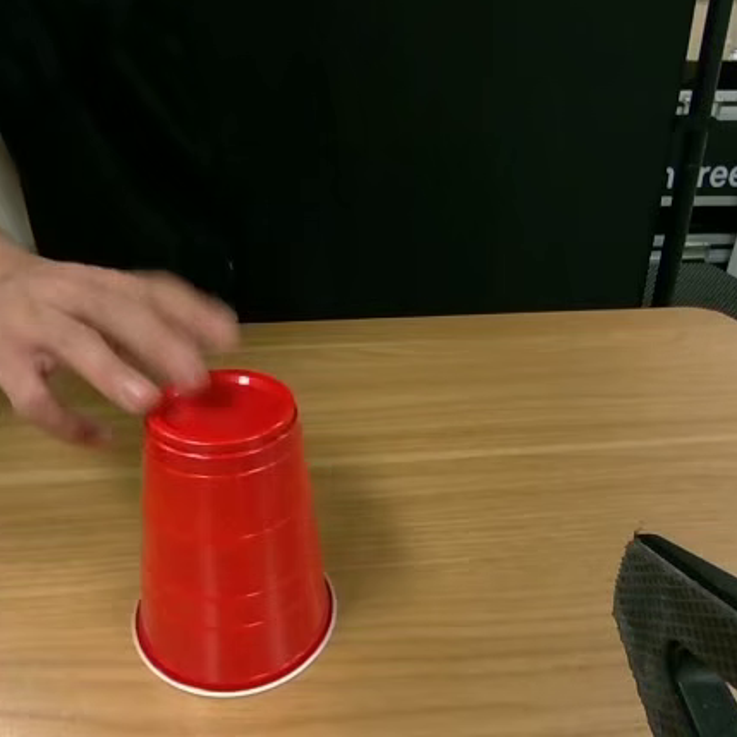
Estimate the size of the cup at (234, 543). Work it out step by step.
Actual span ≈ 13.6 cm
Edges: (234, 371), (234, 694)
Span in pixels = 694 - 371 = 323 px
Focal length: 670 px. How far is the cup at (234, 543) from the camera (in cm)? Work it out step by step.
Depth = focal length · actual span / span in pixels = 670 · 13.6 / 323 = 28.2 cm
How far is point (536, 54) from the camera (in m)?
0.839
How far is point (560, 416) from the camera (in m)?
0.475
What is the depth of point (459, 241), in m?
0.918
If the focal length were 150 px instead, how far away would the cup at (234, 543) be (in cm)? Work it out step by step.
Depth = focal length · actual span / span in pixels = 150 · 13.6 / 323 = 6.3 cm
